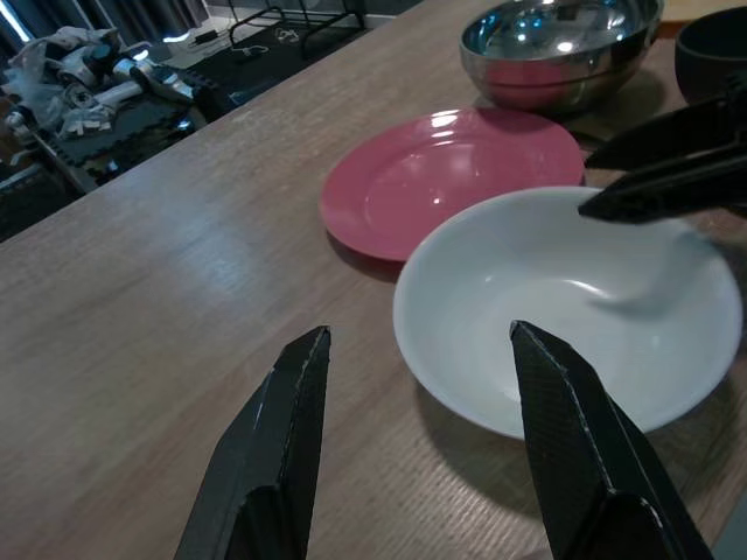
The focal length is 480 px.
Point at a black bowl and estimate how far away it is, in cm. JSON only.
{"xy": [698, 69], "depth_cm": 33.9}
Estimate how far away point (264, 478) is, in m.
0.065
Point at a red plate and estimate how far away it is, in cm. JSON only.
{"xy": [441, 162], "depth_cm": 41.0}
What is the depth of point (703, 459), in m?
0.207
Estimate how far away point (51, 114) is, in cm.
143.2
